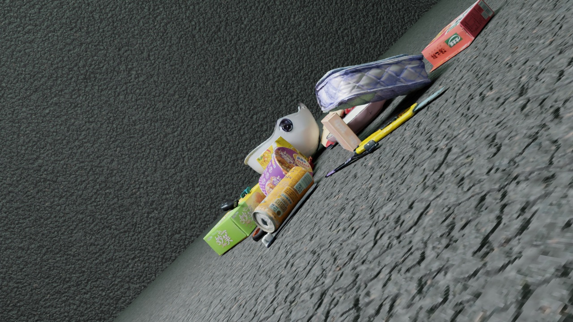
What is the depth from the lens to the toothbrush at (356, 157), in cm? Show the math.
Edges: (326, 177), (374, 140)
Actual size across the view ≈ 11.0 cm
Apparent size = √((374 - 326)² + (177 - 140)²) = 61 px
Focal length ≈ 410 px
Distance = focal length · actual size / apparent size = 410 · 11.0 / 61 = 73.9 cm
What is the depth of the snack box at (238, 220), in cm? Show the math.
Edges: (262, 192), (215, 252)
Actual size across the view ≈ 21.0 cm
Apparent size = √((262 - 215)² + (252 - 192)²) = 76 px
Distance = focal length · actual size / apparent size = 410 · 21.0 / 76 = 113.3 cm
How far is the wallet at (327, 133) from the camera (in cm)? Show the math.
Edges: (337, 110), (325, 147)
Actual size across the view ≈ 11.3 cm
Apparent size = √((337 - 325)² + (147 - 110)²) = 39 px
Distance = focal length · actual size / apparent size = 410 · 11.3 / 39 = 118.8 cm
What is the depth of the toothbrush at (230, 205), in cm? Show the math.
Edges: (220, 208), (238, 201)
Actual size across the view ≈ 5.1 cm
Apparent size = √((238 - 220)² + (208 - 201)²) = 19 px
Distance = focal length · actual size / apparent size = 410 · 5.1 / 19 = 110.1 cm
